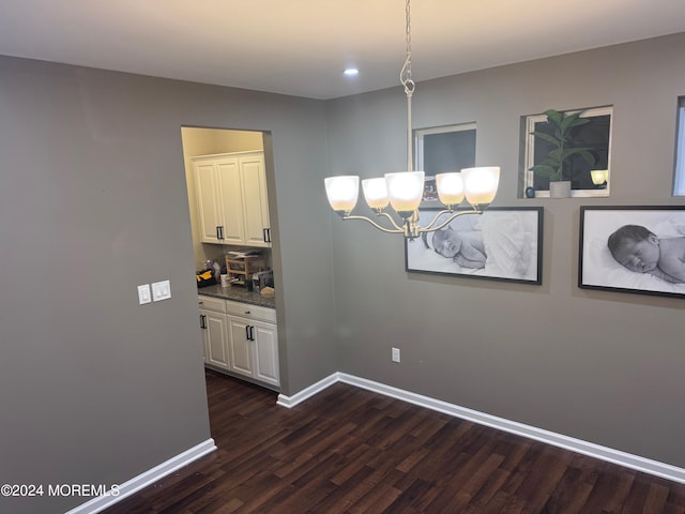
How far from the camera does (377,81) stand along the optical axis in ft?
11.2

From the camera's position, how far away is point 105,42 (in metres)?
2.22

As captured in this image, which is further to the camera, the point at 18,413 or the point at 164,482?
the point at 164,482

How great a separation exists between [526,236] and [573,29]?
4.19ft

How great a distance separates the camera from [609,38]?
8.34ft

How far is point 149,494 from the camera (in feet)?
9.63

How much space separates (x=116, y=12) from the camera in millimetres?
1857

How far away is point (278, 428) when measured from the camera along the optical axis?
364 centimetres

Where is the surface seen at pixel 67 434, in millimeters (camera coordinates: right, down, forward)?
(-1554, 1003, 2650)

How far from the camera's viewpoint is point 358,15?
6.62 ft

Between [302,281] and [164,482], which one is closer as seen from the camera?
[164,482]

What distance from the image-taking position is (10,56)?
2334 millimetres

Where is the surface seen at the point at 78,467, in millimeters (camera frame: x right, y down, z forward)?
(-1524, 1215, 2705)

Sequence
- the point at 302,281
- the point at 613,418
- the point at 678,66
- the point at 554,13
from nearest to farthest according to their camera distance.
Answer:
1. the point at 554,13
2. the point at 678,66
3. the point at 613,418
4. the point at 302,281

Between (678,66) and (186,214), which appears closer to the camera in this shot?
(678,66)

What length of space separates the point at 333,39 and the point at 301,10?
422mm

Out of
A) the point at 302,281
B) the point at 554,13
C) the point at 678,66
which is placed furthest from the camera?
the point at 302,281

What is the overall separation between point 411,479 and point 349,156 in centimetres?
249

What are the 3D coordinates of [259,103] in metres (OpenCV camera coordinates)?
(-0.62, -1.16, 3.52)

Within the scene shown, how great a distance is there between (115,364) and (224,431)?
1.16 m

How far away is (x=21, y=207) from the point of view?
2.43m

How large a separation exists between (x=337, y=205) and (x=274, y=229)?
1999 mm

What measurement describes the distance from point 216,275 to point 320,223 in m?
1.47
